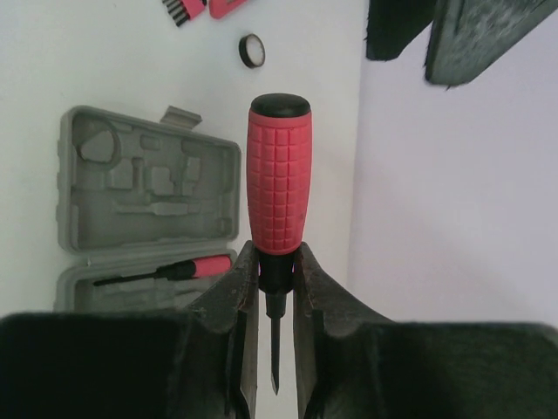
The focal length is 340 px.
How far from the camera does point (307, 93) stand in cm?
59.9

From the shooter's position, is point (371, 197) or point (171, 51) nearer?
point (171, 51)

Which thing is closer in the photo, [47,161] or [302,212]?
[302,212]

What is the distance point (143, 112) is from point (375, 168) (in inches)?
21.52

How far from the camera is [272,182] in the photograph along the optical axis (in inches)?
4.31

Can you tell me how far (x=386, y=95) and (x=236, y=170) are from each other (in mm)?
495

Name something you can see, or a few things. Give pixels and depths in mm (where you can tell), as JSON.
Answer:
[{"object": "screwdriver", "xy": [279, 175], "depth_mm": 108}, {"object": "small dark ring", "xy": [251, 50]}]

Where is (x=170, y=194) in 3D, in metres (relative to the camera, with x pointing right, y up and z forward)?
(-0.113, 0.015, 0.347)

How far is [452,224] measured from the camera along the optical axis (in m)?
0.658

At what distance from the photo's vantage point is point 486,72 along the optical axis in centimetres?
65.3

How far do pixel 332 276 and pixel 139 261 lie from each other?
46.4cm

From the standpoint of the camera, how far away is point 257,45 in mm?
471

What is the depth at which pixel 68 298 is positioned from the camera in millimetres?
262

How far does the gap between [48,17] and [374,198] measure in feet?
2.088

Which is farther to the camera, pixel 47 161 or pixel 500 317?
pixel 500 317

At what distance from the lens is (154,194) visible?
0.335 metres

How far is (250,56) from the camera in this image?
46.1cm

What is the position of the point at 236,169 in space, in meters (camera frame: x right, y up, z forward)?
(-0.056, 0.049, 0.425)
